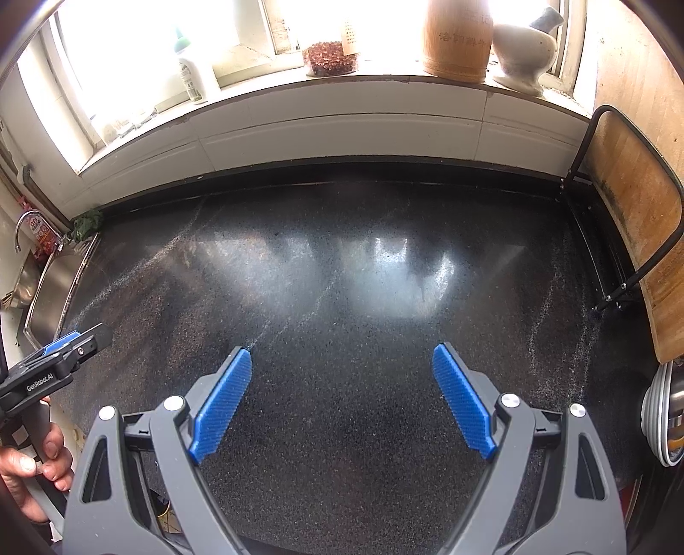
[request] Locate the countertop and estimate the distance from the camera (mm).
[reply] <342, 278>, 320 millimetres
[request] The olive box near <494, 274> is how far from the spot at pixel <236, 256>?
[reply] Not in view
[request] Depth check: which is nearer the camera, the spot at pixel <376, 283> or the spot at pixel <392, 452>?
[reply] The spot at pixel <392, 452>
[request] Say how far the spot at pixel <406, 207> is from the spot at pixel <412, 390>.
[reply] 252 millimetres
